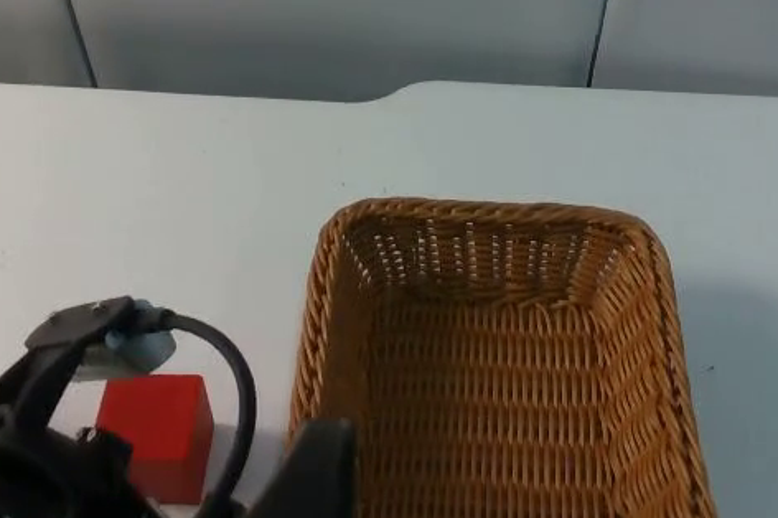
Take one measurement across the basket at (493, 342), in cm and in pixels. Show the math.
Real size ≈ 19.9 cm
Opposite edges: (294, 394), (688, 394)
Apparent size = 688 - 294 = 394 px
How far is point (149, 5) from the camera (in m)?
0.777
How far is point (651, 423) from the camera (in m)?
0.517
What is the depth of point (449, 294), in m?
0.622
